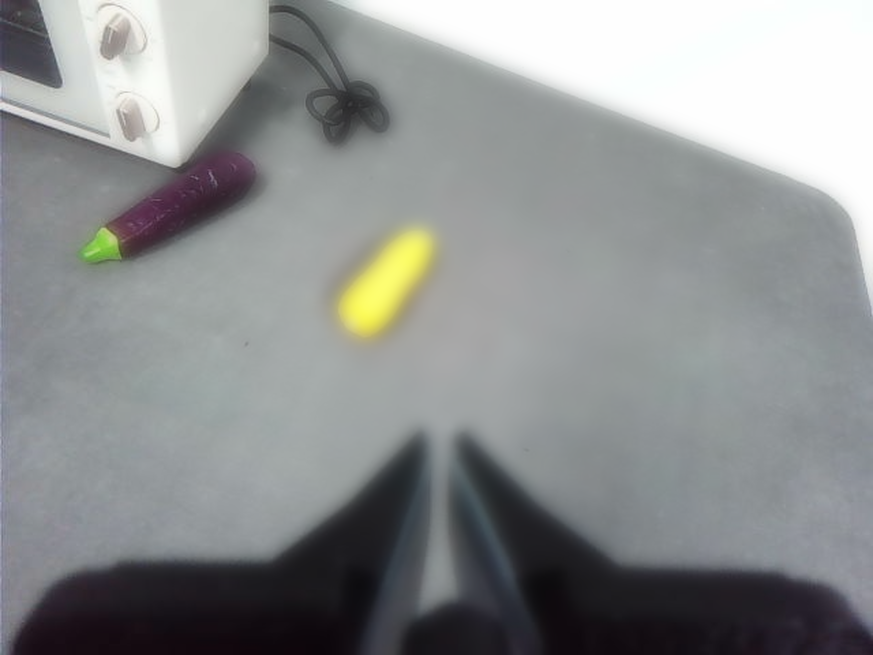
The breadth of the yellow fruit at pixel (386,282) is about 4.2 cm.
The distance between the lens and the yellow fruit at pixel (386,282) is 52.1 cm.
